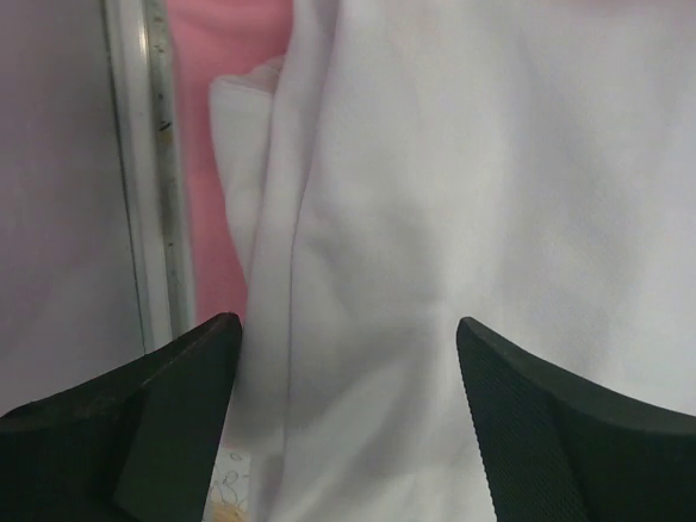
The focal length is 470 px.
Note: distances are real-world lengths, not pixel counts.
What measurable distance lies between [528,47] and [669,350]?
12.3 cm

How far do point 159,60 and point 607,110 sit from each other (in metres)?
0.158

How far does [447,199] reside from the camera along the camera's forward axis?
148mm

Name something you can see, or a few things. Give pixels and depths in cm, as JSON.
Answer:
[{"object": "metal rail", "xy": [156, 193], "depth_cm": 19.6}, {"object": "white t-shirt", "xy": [478, 217], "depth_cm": 15.5}]

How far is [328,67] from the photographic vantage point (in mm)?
132

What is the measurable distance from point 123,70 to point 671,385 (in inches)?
9.58

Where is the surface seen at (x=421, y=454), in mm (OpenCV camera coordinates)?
(26, 69, 164)

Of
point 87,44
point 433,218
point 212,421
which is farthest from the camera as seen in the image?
point 87,44

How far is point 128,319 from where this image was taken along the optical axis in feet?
0.718

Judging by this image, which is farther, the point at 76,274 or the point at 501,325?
the point at 76,274

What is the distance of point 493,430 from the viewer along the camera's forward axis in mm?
111

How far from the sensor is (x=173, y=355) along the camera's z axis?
0.342ft

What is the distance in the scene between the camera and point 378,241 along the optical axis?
142mm

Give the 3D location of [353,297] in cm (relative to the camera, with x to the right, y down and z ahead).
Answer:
(0.2, 1.2, 14.8)

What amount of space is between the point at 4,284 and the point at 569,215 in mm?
196

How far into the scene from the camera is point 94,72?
0.177 metres

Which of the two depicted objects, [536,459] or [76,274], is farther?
[76,274]

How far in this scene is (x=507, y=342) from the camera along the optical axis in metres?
0.117
